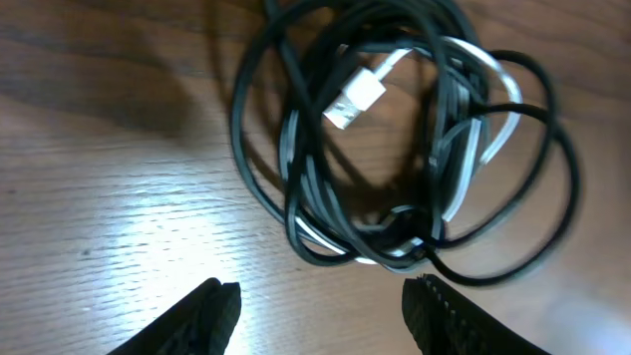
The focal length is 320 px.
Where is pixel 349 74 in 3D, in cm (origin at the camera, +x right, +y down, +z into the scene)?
(1.4, -4.3, 13.6)

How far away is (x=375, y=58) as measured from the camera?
0.143 m

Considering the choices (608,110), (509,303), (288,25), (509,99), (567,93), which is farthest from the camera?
(509,303)

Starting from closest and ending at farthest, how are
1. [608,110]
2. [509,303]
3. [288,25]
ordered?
[288,25] → [608,110] → [509,303]

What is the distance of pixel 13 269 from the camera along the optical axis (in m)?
0.115

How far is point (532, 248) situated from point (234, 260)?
257mm

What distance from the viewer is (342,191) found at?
0.539ft

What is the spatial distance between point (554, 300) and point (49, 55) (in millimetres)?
444

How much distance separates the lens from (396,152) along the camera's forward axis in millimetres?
171

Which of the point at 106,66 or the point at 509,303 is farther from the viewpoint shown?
the point at 509,303

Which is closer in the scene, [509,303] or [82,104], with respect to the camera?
[82,104]

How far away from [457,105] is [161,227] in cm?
14.6

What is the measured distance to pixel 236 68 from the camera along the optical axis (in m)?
0.123

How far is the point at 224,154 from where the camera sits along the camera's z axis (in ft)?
0.434

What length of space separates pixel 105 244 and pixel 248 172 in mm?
61

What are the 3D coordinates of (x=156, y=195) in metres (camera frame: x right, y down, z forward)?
(-0.062, 0.007, 0.126)

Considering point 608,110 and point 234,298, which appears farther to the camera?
point 608,110

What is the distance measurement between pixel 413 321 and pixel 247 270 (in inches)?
3.42

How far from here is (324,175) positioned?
12.9cm

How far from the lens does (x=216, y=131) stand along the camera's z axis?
12.8 centimetres

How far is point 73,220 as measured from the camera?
117 millimetres

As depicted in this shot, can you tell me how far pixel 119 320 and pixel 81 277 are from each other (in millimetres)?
27

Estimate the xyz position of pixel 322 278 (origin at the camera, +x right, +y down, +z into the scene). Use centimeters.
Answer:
(0.4, 5.6, 18.0)
